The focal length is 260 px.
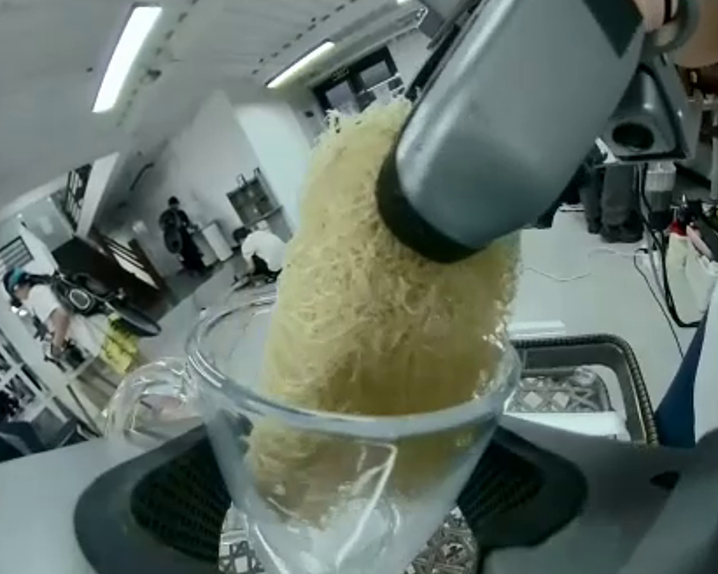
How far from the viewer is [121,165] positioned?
304.3cm

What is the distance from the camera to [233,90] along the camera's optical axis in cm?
309.5

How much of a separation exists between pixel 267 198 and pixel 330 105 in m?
2.87

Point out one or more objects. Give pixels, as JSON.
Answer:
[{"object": "cup", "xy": [342, 450]}, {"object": "yellow scrubber", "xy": [386, 294]}]

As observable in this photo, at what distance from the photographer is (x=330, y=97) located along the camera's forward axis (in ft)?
15.80

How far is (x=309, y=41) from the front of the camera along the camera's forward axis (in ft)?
9.42

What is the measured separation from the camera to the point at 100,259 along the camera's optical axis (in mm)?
4597

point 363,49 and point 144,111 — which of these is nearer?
point 144,111

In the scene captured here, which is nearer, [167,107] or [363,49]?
[167,107]

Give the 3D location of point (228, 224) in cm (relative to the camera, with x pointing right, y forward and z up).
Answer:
(-233.0, 434.4, 112.2)

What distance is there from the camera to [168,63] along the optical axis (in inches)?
67.29

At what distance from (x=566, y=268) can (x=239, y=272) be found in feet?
13.31

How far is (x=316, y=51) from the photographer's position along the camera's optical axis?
107.16 inches

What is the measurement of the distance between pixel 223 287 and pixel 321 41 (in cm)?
388.9

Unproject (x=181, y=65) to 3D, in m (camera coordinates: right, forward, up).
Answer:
(-1.922, 2.026, 2.463)

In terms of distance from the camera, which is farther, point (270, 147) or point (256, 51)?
point (270, 147)

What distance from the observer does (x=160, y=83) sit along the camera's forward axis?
6.480 ft

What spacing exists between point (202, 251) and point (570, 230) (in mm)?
5411
